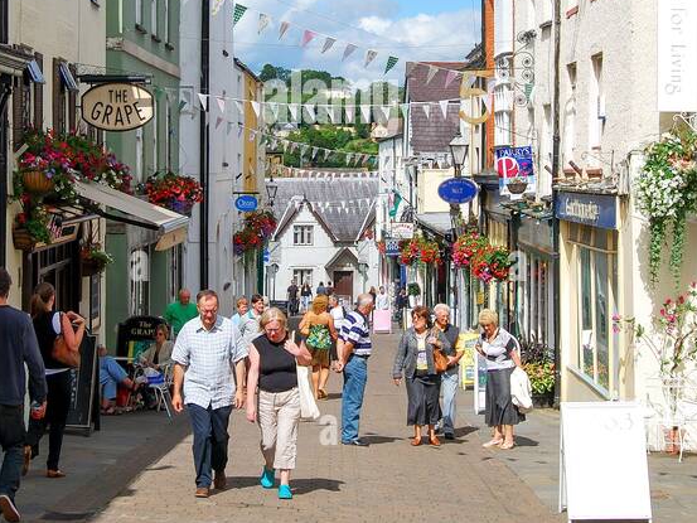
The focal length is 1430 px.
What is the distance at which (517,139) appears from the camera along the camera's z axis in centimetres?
2841

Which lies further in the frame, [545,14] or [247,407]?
[545,14]

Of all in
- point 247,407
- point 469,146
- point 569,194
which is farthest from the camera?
point 469,146

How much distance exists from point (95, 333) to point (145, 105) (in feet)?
14.6

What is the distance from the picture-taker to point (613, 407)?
11787mm

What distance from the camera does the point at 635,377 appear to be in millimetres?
18603

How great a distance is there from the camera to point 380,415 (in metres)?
23.2

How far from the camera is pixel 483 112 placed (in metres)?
31.9

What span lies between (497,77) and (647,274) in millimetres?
12866

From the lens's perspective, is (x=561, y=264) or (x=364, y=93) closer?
(x=561, y=264)

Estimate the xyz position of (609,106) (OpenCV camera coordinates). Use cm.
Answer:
(367, -218, 2004)

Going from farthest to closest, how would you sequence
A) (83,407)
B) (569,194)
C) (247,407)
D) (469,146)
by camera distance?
(469,146) > (569,194) > (83,407) > (247,407)

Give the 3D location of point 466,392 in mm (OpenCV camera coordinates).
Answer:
(2238, 2465, 27314)

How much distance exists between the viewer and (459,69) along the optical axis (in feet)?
124

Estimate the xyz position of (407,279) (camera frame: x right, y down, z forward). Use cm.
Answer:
(253, 73, 6133)

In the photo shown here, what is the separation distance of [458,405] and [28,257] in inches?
371

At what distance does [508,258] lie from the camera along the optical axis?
90.3 ft

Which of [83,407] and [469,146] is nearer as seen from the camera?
[83,407]

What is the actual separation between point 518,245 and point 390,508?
54.5 feet

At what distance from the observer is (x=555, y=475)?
15110mm

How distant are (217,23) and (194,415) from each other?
30728 mm

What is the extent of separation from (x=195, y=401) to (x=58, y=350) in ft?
5.78

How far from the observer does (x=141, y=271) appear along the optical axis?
30.2 metres
